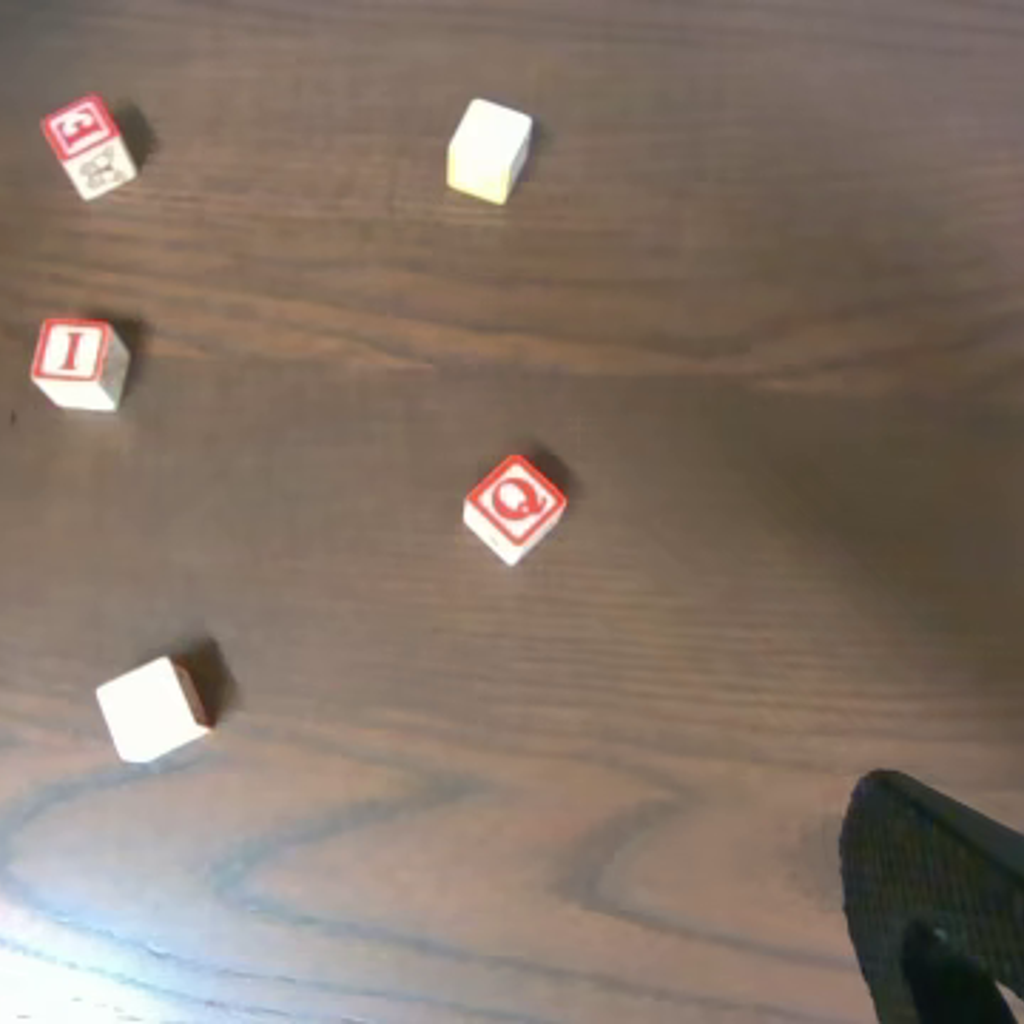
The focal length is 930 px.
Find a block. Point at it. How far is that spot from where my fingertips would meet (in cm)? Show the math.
Where the fingertips would meet: pixel (376, 847), depth ~ 9.5 cm
Block: pixel (516, 502), depth ~ 37.3 cm
Ahead = object depth - fingertip depth = 37.3 - 9.5 = 27.8 cm
Right of the fingertips ~ 5.6 cm
Down from the fingertips ~ -3.7 cm
Distance = sqrt(ahead**2 + right**2 + down**2) = sqrt(27.8**2 + 5.6**2 + (-3.7)**2) = 28.6 cm
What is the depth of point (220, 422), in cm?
42.3
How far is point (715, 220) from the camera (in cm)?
43.8
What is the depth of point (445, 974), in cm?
35.1
